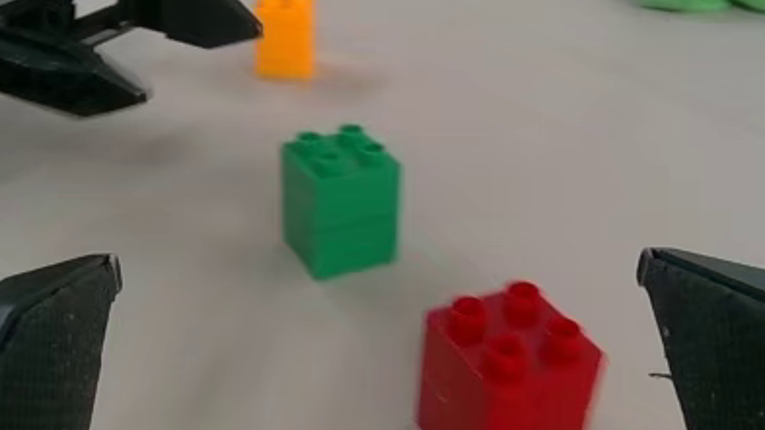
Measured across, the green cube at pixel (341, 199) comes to 4.2 centimetres.
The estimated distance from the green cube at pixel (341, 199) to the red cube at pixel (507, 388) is 10.7 centimetres.
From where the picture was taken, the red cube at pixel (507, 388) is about 17.0 centimetres away.
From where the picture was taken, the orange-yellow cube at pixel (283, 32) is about 41.8 centimetres away.
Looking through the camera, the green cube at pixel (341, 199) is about 25.8 centimetres away.
